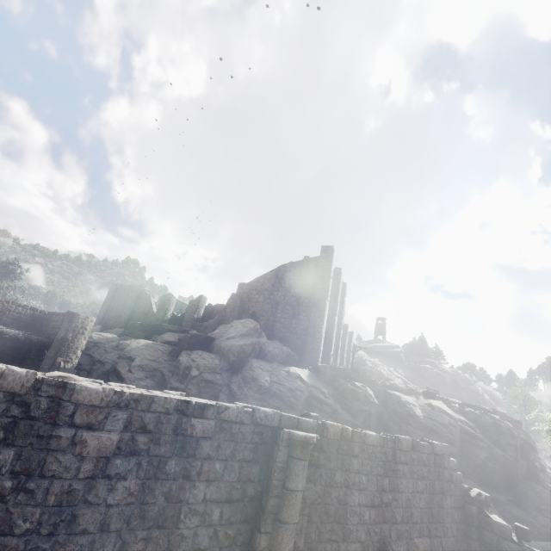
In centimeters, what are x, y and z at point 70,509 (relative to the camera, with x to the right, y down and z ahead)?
(-372, 423, 499)

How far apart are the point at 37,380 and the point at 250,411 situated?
179 inches

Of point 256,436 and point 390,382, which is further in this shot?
point 390,382

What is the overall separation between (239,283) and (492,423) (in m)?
24.9

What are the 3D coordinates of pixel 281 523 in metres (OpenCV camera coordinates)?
(0.13, 5.86, 6.50)

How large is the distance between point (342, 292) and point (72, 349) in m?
28.7

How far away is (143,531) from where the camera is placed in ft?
17.9

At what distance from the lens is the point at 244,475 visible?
6.76m

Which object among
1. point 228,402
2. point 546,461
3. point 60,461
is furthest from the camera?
point 546,461

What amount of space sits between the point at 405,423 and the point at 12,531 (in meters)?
19.9

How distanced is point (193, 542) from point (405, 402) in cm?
1748

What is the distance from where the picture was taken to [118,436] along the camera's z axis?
5535mm

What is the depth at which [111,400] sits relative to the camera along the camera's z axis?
564 centimetres

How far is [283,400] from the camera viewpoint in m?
17.4

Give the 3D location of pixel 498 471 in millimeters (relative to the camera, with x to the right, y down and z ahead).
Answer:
(14957, 13163, 18516)

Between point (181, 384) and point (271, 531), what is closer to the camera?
point (271, 531)

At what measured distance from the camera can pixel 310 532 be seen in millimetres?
7324

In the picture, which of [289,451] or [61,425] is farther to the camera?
[289,451]

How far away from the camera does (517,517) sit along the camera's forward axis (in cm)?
1780

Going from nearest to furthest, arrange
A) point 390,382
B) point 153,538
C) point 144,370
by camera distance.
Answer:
point 153,538
point 144,370
point 390,382

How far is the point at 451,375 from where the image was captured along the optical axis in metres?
63.4

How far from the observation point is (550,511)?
18.1 metres

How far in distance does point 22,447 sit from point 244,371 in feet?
48.4
